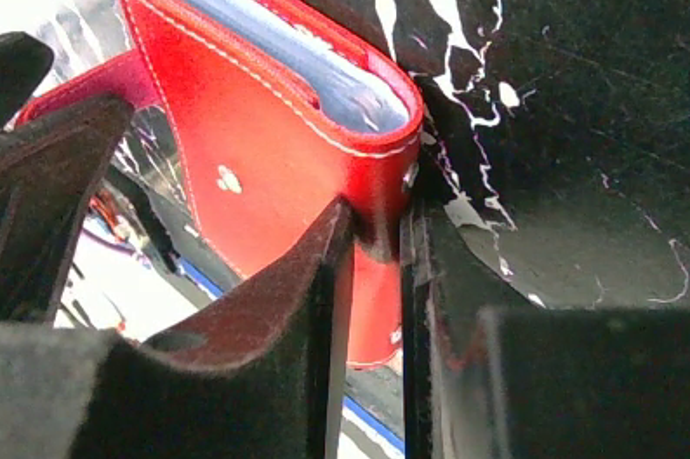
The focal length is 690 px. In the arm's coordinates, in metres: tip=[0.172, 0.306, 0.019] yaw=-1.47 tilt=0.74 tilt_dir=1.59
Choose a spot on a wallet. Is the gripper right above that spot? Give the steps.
Wallet: at (291, 115)
Where the gripper would land: (381, 208)
Gap right in the image: about -0.012 m
Gap up in the image: about 0.029 m
Image right, in the arm's axes = (cos(yaw), sin(yaw)) = (cos(-1.47), sin(-1.47)) = (0.101, -0.995)
Image up, in the arm's axes = (-sin(yaw), cos(yaw)) = (0.995, 0.101)
Move = gap right * image right + gap up * image up = -0.012 * (0.101, -0.995) + 0.029 * (0.995, 0.101) = (0.028, 0.015) m
New position = tip + move = (0.172, 0.306) + (0.028, 0.015) = (0.200, 0.321) m
Distance to move = sqrt(0.028^2 + 0.015^2) = 0.032 m
Lined up (within 0.02 m)? 0.032 >= 0.02, so no
